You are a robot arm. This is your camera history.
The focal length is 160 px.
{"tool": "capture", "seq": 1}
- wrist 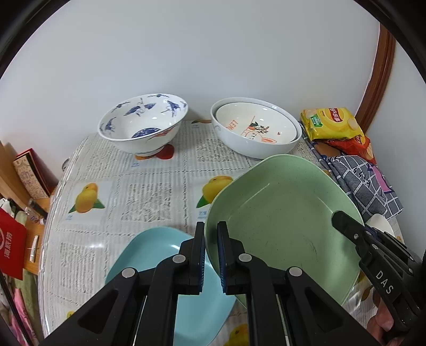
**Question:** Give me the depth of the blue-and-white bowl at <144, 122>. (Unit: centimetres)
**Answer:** Looks like 33.8 centimeters.

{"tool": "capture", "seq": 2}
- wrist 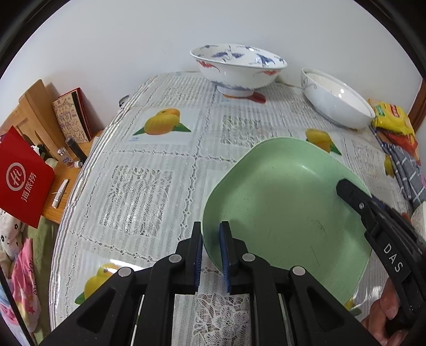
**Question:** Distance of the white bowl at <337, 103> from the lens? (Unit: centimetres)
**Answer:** Around 19.3 centimeters.

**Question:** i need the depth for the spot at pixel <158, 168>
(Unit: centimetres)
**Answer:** Maybe 18.5 centimeters.

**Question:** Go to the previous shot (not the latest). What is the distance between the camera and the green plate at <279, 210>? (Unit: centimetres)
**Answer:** 14.6 centimeters from the camera.

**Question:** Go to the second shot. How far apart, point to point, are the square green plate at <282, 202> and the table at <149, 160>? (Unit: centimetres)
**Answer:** Best guess: 15.8 centimeters.

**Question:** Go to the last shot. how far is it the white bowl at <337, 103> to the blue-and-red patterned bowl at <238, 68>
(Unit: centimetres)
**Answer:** Close to 18.1 centimeters.

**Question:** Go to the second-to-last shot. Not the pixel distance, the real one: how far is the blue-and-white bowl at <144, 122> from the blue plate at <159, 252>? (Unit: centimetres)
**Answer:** Approximately 29.0 centimeters.

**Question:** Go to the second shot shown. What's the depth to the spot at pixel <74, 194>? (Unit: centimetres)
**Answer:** Roughly 16.8 centimeters.

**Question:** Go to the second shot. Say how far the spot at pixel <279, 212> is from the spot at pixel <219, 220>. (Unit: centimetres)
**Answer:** My estimate is 5.8 centimeters.

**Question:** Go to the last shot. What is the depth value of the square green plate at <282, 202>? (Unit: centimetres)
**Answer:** Somewhere near 14.3 centimeters.

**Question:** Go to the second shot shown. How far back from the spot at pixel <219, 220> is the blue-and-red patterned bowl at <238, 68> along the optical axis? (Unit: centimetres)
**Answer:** The gap is 6.2 centimeters.

